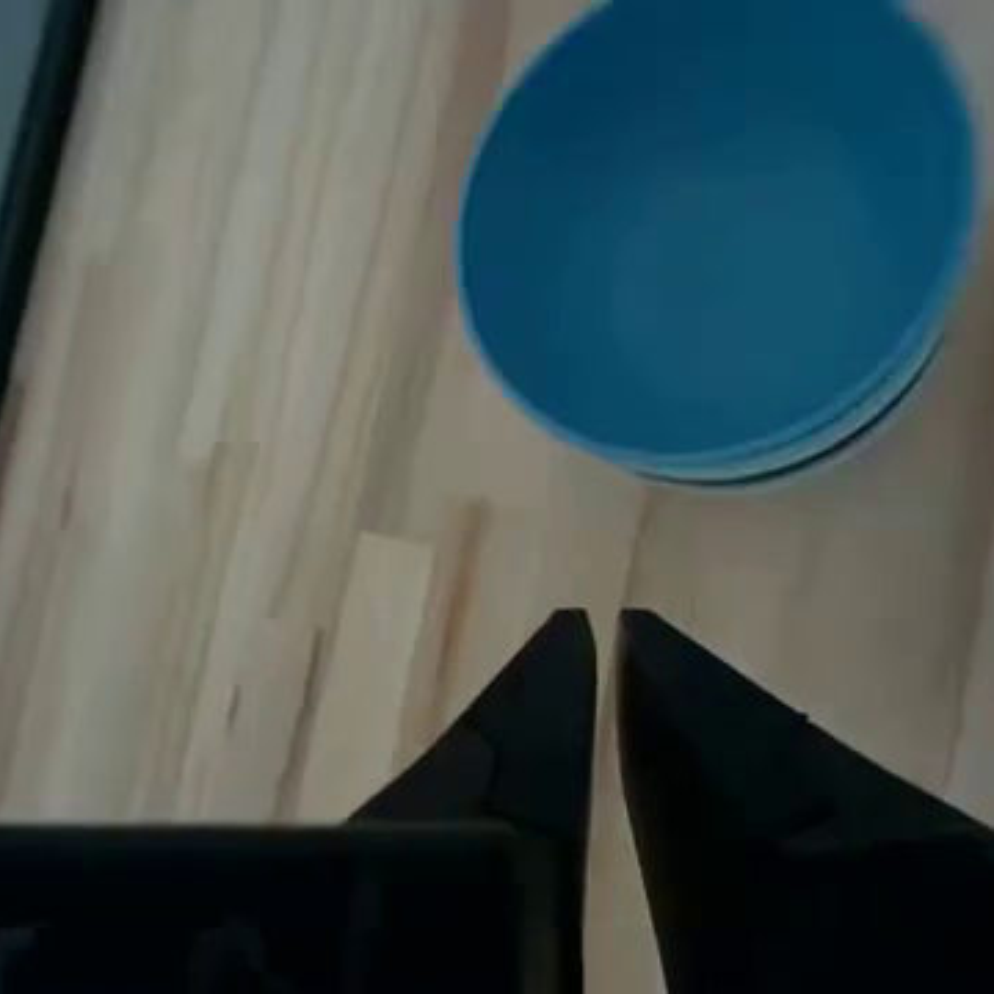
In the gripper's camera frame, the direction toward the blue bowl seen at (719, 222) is up.
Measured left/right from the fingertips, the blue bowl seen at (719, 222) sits 5 centimeters right.
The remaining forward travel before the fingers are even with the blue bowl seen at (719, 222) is 20 centimeters.
